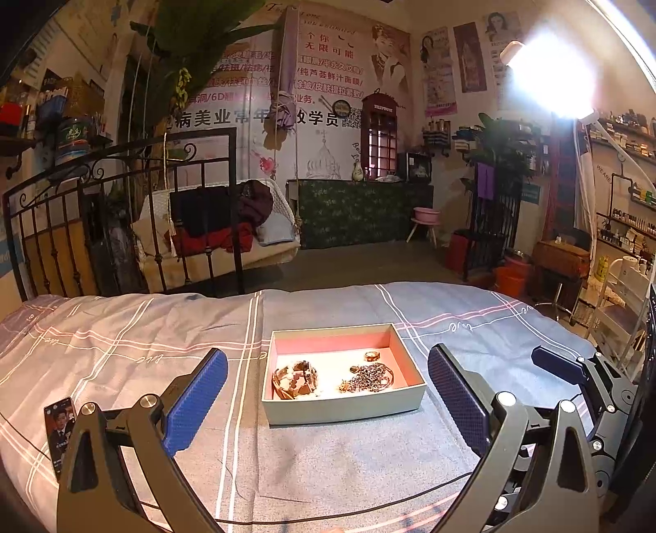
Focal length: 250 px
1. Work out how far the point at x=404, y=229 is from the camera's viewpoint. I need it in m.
About 3.090 metres
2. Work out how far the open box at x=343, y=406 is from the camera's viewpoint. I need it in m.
About 0.269 metres
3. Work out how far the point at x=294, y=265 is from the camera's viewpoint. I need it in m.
About 2.286 metres
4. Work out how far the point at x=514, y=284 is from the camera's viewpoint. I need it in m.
About 1.747 metres
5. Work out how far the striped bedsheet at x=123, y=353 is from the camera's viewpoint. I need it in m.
About 0.361 metres
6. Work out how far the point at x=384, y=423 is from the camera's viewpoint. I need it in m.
About 0.273 metres
